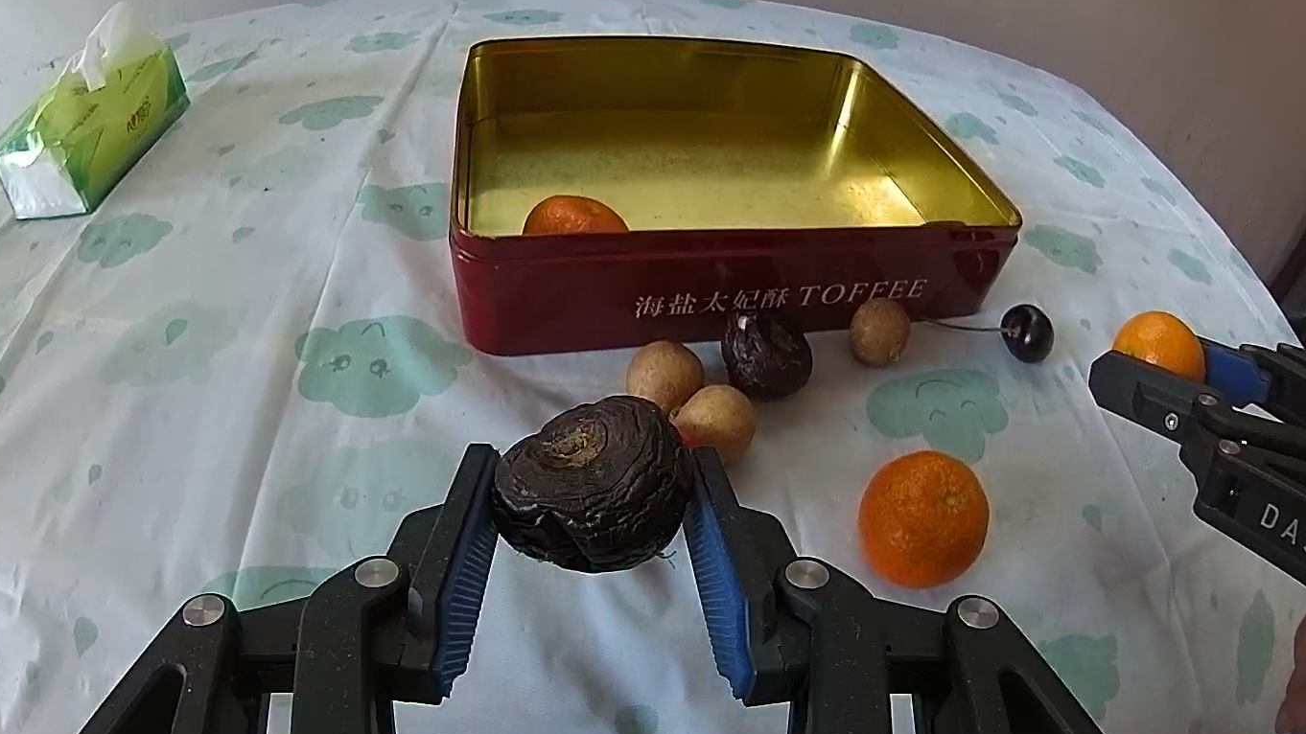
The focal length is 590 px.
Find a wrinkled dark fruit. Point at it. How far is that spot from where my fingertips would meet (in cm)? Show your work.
Where the fingertips would meet: pixel (589, 461), depth ≈ 13.1 cm
Wrinkled dark fruit: pixel (592, 489), depth ≈ 10.0 cm
Ahead = object depth - fingertip depth = 10.0 - 13.1 = -3.1 cm
Right of the fingertips ≈ 0.0 cm
Down from the fingertips ≈ -0.3 cm
Distance = √(ahead² + right² + down²) = √((-3.1)² + 0.0² + (-0.3)²) = 3.1 cm
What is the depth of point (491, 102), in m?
0.32
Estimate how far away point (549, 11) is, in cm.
47.1
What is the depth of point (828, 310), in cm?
21.3
